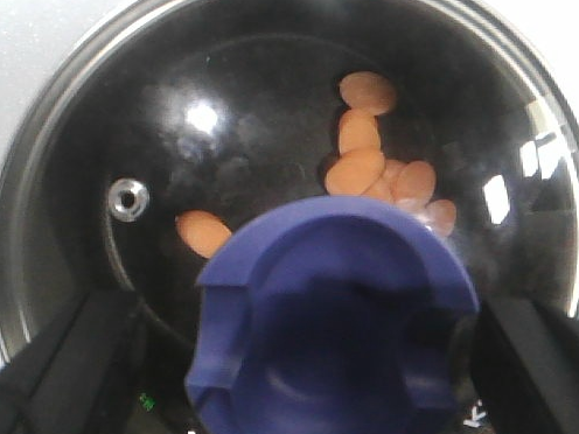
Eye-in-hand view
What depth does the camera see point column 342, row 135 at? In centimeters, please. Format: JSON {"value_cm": 23.3}
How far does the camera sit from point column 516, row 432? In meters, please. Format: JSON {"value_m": 0.090}
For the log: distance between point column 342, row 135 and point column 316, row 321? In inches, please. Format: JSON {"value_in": 5.0}
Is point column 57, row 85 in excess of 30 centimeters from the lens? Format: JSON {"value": false}
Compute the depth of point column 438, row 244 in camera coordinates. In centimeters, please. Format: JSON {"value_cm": 11.0}
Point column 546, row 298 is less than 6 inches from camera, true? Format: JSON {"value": false}
